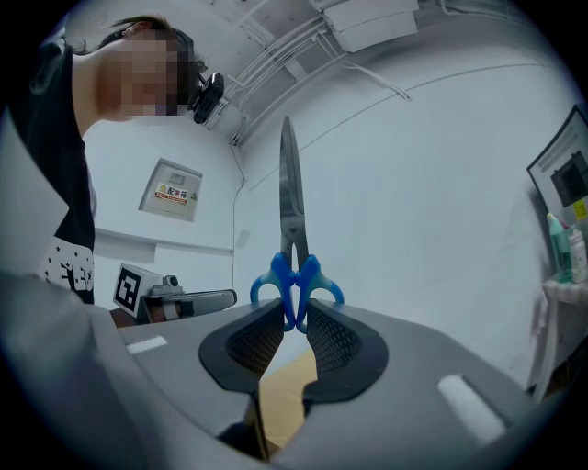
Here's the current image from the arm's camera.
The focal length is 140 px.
Operator: Give me the range from the camera to pixel (199, 277).
Robot: 96 centimeters
Operator: What depth does the camera see pixel (184, 146) at?
Robot: 112 centimeters
Operator: From where this photo was taken, how far away is pixel (254, 224)?
Robot: 129 centimeters
